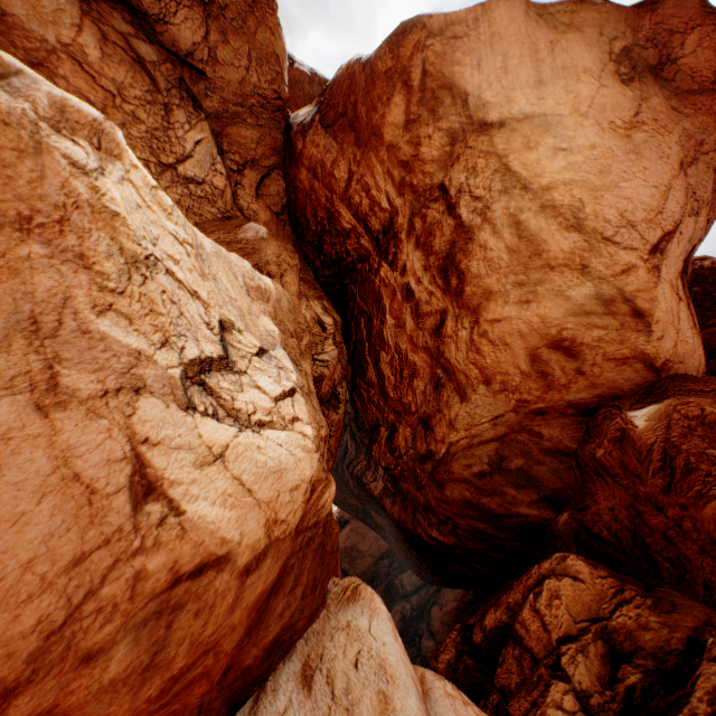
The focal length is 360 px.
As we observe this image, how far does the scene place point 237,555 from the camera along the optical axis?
5.17m

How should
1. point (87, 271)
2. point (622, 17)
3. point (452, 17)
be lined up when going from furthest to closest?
point (622, 17) → point (452, 17) → point (87, 271)

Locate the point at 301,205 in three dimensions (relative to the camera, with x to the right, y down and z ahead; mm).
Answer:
(-3008, -8131, 19062)

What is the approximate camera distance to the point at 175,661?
14.6 feet

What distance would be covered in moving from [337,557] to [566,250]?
11264 millimetres

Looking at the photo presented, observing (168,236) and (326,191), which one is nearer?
(168,236)

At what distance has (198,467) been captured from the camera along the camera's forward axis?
5.16 meters

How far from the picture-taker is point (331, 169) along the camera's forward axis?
54.9ft

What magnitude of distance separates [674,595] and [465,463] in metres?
6.59

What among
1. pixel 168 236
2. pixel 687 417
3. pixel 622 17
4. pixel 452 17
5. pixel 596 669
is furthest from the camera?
pixel 622 17

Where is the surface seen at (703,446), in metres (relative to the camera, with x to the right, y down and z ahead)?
(9.91, 2.55, 10.28)

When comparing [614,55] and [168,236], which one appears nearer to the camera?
[168,236]

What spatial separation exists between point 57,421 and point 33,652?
2.24 meters

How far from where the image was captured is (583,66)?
11508 millimetres

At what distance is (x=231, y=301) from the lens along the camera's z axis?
25.7ft

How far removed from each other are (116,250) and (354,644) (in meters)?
7.21

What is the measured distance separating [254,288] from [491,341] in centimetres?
819

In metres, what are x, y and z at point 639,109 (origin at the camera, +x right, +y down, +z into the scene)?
(9.54, -8.44, 12.13)

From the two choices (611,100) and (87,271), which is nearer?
(87,271)

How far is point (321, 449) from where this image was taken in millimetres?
7707

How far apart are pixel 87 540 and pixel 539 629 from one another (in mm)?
10701

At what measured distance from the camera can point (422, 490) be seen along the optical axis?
619 inches

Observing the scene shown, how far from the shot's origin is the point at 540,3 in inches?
491
